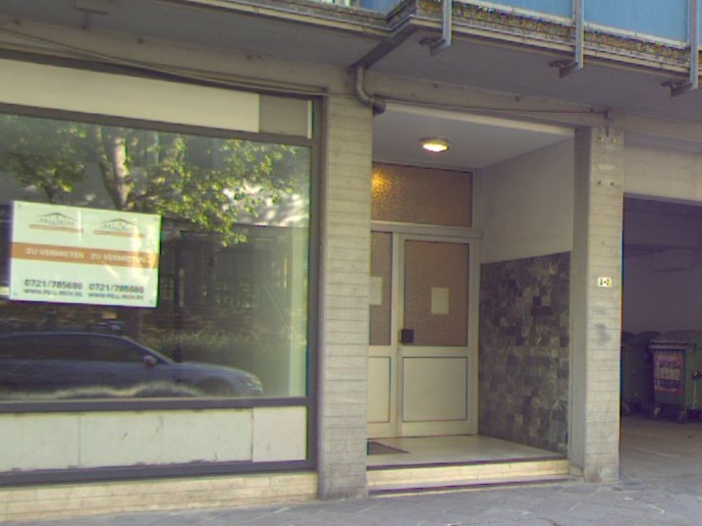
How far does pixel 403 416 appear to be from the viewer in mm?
11200

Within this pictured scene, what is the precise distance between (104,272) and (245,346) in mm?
2998

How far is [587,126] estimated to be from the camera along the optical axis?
30.3 feet

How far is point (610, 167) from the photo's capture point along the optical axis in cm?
934

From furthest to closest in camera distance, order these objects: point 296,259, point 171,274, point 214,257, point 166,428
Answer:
point 171,274 → point 214,257 → point 296,259 → point 166,428

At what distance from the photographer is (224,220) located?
12.5 m

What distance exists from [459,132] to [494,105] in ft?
3.54

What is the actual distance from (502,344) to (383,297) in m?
1.48

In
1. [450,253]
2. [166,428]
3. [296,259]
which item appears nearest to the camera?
[166,428]

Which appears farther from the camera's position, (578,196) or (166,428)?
(578,196)

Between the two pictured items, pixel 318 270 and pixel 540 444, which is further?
pixel 540 444

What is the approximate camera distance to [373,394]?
1113 centimetres

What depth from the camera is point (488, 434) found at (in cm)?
1109

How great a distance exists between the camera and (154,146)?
929cm

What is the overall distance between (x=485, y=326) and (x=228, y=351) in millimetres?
3039

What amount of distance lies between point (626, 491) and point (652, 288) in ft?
31.1

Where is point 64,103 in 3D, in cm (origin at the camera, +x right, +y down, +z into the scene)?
(-206, -113, 805)

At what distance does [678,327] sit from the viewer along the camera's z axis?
1480 centimetres

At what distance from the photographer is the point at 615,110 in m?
9.43

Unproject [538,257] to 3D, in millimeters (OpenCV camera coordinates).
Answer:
(1954, -63, 10078)

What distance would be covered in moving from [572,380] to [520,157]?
262 cm

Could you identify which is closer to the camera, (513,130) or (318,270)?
(318,270)

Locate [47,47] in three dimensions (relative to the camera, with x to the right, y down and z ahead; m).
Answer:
(-2.18, -1.53, 8.12)
